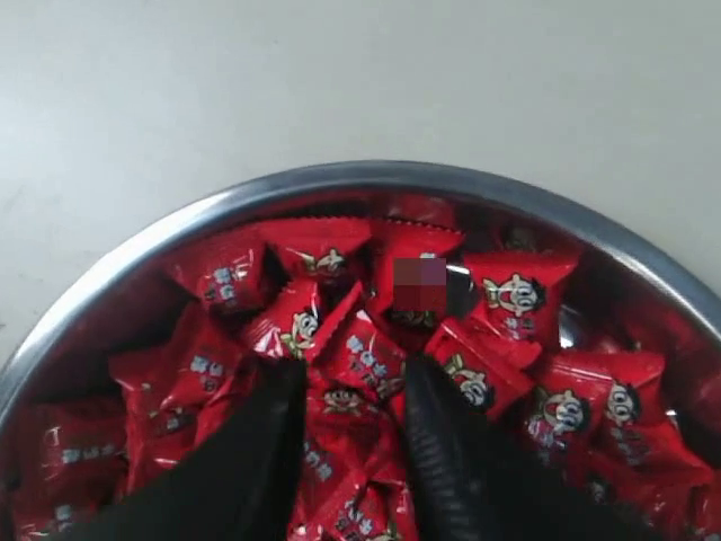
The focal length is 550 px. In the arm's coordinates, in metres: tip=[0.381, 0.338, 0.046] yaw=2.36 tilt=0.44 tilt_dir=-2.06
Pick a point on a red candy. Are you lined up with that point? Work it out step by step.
Red candy: at (522, 284)
Going straight down, the gripper lands at: (370, 370)
Gap right in the picture ≈ 0.040 m
Gap up in the picture ≈ 0.025 m
Picture right, in the arm's axes = (cos(yaw), sin(yaw)) = (cos(2.36), sin(2.36)) = (-0.710, 0.704)
Picture up, in the arm's axes = (-sin(yaw), cos(yaw)) = (-0.704, -0.710)
Move = gap right × picture right + gap up × picture up = 0.040 × (-0.710, 0.704) + 0.025 × (-0.704, -0.710) = (-0.046, 0.010) m
Goal = tip + move = (0.381, 0.338) + (-0.046, 0.010) = (0.335, 0.348) m
Length of the move = √((-0.046)² + 0.010²) = 0.047 m
Lined up (within 0.02 m)? 0.047 ≥ 0.02, so no
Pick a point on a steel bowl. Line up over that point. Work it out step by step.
Steel bowl: at (121, 307)
Going straight down, the gripper lands at: (370, 370)
Gap right in the picture ≈ -0.071 m
Gap up in the picture ≈ 0.016 m
Picture right, in the arm's axes = (cos(yaw), sin(yaw)) = (cos(2.36), sin(2.36)) = (-0.710, 0.704)
Picture up, in the arm's axes = (-sin(yaw), cos(yaw)) = (-0.704, -0.710)
Move = gap right × picture right + gap up × picture up = -0.071 × (-0.710, 0.704) + 0.016 × (-0.704, -0.710) = (0.039, -0.061) m
Goal = tip + move = (0.381, 0.338) + (0.039, -0.061) = (0.420, 0.277) m
Length of the move = √(0.039² + (-0.061)²) = 0.072 m
Lined up before moving (within 0.02 m)? 0.072 ≥ 0.02, so no
